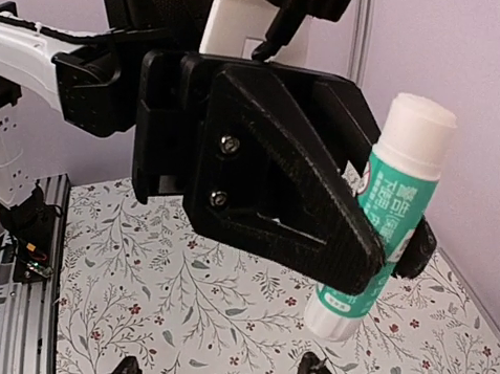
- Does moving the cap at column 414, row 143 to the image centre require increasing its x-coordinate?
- No.
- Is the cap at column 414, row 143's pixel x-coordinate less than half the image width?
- No.
